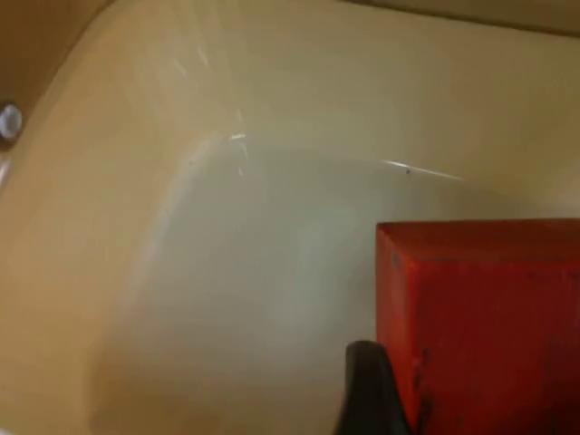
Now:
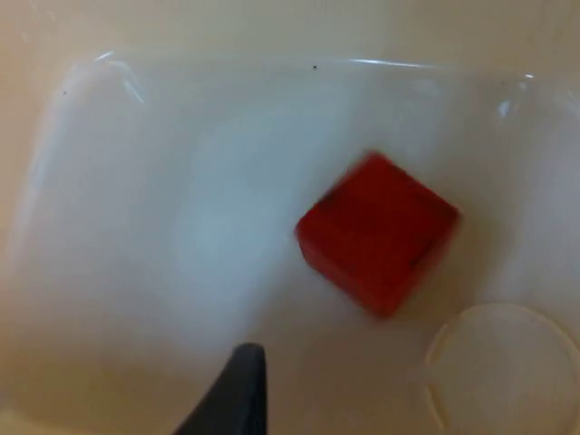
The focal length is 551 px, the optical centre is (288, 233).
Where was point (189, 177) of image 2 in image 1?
[288, 256]
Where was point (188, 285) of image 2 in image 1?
[278, 352]
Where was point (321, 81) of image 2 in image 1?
[412, 191]
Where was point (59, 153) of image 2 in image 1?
[177, 219]
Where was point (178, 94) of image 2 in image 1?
[285, 184]
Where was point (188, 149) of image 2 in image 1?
[290, 232]
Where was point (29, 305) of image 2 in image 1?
[135, 348]
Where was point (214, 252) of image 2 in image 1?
[303, 326]
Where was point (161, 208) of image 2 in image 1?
[261, 280]
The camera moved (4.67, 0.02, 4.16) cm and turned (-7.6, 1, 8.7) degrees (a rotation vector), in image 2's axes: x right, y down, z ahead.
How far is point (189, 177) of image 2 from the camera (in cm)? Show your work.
Same point in image 1: (288, 256)
Lens distortion: small
Without the rotation = (288, 256) rotated by (7.6, -1, -8.7) degrees = (276, 184)
Shift in x = 276 - 189 = 87 px
Pixels from centre = 276 - 288 = -12 px
Depth = (focal length * move right - pixels from centre * move ahead) / shift = (551 * 4.67 - (-12) * 4.16) / 87 = (2573.17 - (-49.92)) / 87 = 2623.09 / 87 = 30.2 cm
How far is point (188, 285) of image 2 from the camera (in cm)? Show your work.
Same point in image 1: (278, 352)
Lens distortion: small
Without the rotation = (278, 352) rotated by (7.6, -1, -8.7) degrees = (281, 278)
Shift in x = 281 - 188 = 93 px
Pixels from centre = 281 - 288 = -7 px
Depth = (focal length * move right - pixels from centre * move ahead) / shift = (551 * 4.67 - (-7) * 4.16) / 93 = (2573.17 - (-29.12)) / 93 = 2602.29 / 93 = 28.0 cm
